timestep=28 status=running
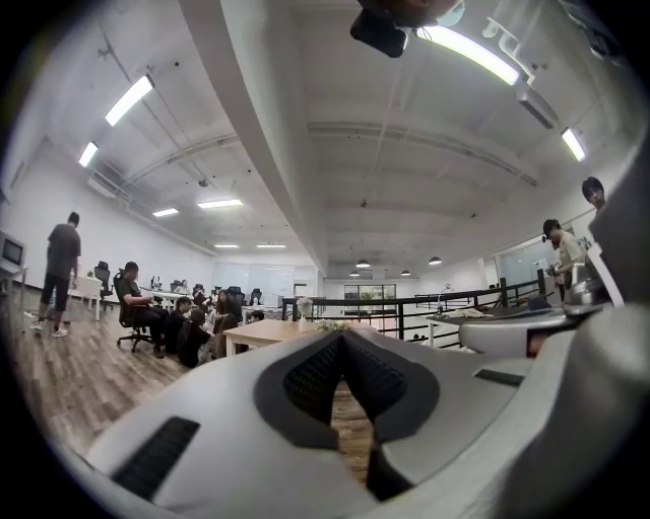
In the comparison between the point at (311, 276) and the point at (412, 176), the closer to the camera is the point at (412, 176).
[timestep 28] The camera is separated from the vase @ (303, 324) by 3.9 ft.
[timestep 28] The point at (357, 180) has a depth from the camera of 10.3 ft.
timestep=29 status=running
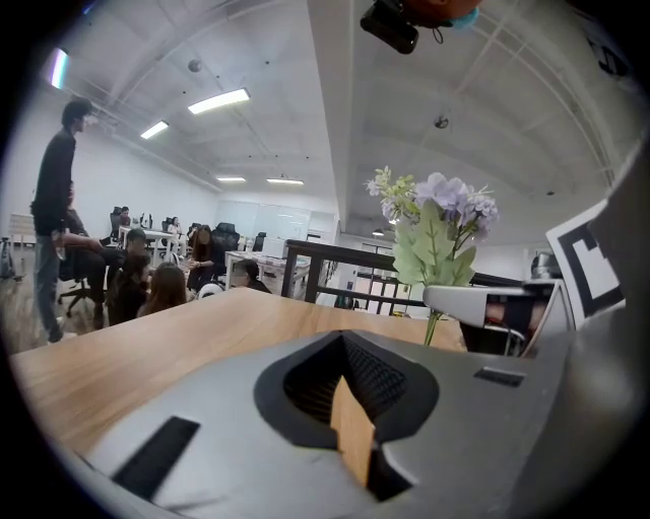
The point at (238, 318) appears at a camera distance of 1.2 ft.
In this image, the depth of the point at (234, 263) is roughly 5.3 ft.
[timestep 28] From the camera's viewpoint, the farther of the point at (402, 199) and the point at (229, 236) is the point at (229, 236).
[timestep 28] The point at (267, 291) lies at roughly 19.4 ft from the camera.
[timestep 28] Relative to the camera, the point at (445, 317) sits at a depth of 5.1 ft.
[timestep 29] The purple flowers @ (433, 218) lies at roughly 0.5 ft from the camera.
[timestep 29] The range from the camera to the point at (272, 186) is 16.3 ft.
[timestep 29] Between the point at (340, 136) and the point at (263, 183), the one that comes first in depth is the point at (340, 136).
